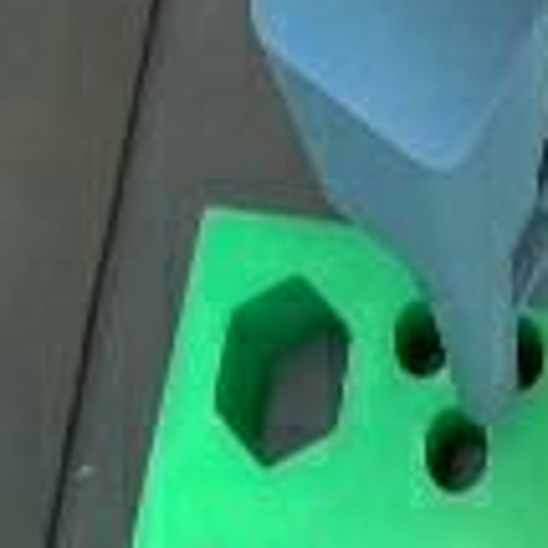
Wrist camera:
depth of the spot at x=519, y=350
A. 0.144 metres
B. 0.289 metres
B.
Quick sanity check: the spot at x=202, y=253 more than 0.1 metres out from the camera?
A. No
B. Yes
B.
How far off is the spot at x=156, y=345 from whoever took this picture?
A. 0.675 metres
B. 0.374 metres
B.
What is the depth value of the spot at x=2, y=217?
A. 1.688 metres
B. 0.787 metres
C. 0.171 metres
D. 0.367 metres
D.
